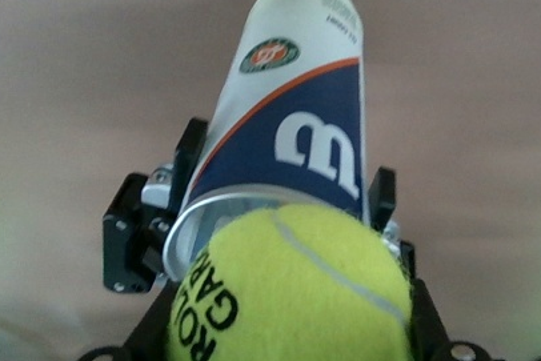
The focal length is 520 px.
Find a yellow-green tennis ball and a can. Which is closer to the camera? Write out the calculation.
Yellow-green tennis ball: at (289, 339), depth ≈ 10.8 cm
Can: at (287, 129), depth ≈ 18.3 cm
Comparison: 10.8 < 18.3
Answer: yellow-green tennis ball
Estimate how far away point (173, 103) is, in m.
0.418
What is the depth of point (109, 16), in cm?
37.2
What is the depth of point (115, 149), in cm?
45.6
